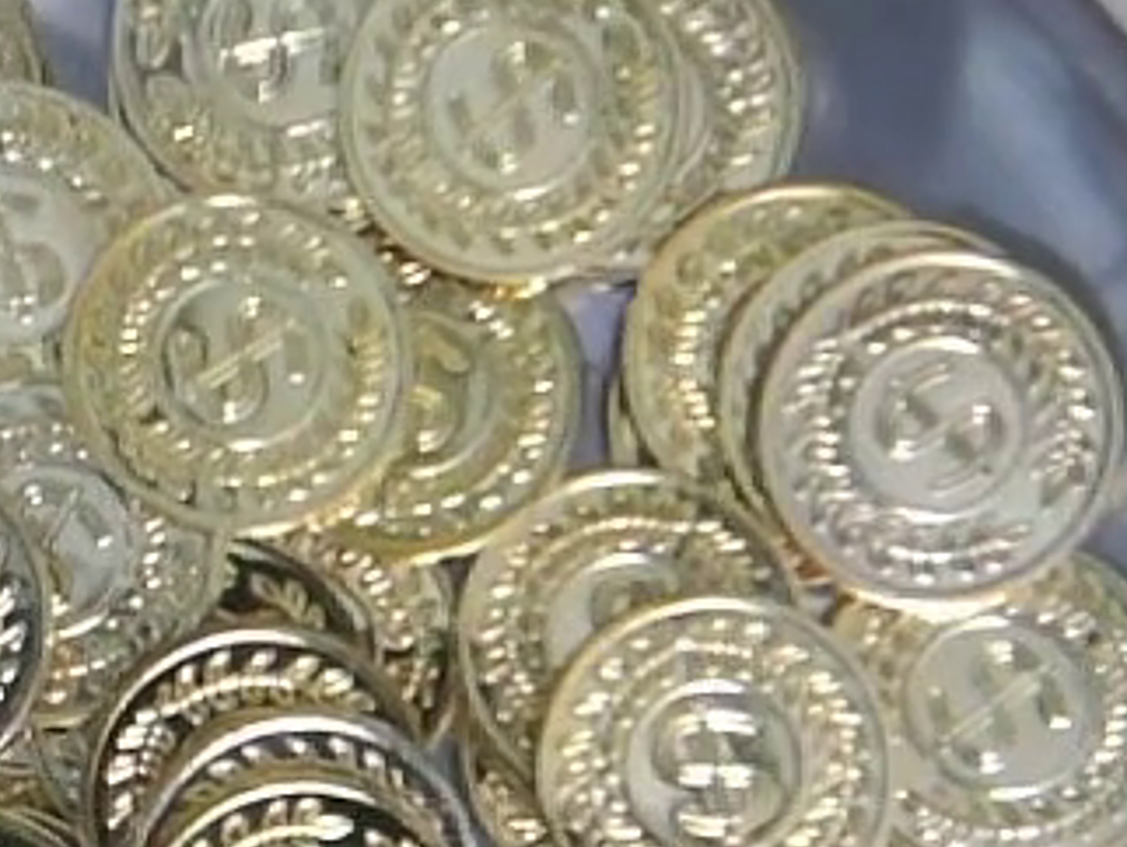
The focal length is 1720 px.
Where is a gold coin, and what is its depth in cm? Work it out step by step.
Pixel: (512, 68)
Edges: (344, 106), (673, 106)
Span in pixels = 673 - 344 = 329 px
Physical span ≈ 3.2 cm
Distance = focal length × physical span / span in pixels = 1720 × 3.2 / 329 = 16.7 cm
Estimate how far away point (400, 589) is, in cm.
16.8
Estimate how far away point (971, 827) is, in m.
0.165
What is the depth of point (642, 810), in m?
0.164
